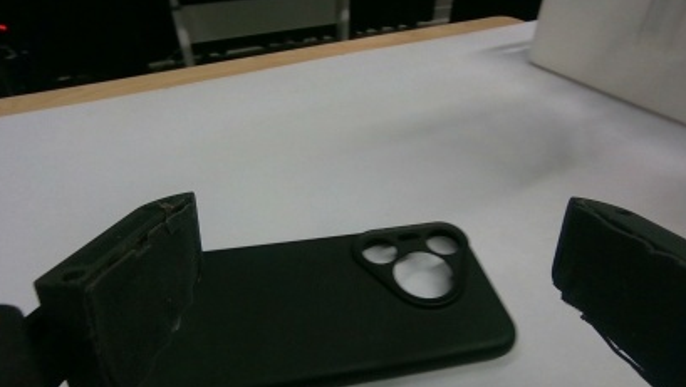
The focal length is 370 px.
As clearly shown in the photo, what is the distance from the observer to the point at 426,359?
15.0 centimetres

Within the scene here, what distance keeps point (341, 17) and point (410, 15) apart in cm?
90.7

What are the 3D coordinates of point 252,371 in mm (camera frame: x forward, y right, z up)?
(144, -36, -71)

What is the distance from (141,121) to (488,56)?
39.1 centimetres

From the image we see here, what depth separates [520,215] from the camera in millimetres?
230

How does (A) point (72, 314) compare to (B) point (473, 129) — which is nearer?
(A) point (72, 314)

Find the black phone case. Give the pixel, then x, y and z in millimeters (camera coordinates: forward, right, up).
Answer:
(341, 304), at (167, -1, -51)

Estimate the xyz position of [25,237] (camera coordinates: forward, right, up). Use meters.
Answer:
(0.209, -0.183, -0.025)

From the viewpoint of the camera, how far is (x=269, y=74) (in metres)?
0.390

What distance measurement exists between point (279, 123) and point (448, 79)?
0.641 feet

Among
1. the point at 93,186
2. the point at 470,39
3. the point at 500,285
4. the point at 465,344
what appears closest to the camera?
the point at 465,344

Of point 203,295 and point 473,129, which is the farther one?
point 473,129

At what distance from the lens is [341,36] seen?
5.904ft

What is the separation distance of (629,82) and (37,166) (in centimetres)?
50.7

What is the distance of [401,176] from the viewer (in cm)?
25.8

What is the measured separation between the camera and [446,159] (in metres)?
0.275

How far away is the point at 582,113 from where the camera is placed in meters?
0.339

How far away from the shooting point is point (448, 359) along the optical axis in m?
0.151
